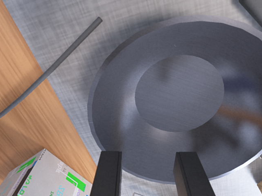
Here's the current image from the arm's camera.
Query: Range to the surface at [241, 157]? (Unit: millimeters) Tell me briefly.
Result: Looks like 149 mm.
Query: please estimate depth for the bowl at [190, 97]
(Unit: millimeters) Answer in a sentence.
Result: The camera is 155 mm from the bowl at [190, 97].
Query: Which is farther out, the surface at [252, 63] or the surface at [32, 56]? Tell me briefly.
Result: Looks like the surface at [32, 56].
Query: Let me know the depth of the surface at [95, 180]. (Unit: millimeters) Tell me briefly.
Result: 89 mm from the camera.
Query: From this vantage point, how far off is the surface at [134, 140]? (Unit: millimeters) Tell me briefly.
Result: Somewhere near 165 mm.
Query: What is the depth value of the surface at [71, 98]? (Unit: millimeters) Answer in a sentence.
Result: The camera is 166 mm from the surface at [71, 98].
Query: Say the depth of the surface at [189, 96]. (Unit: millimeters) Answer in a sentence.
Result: It's roughly 155 mm from the lens.
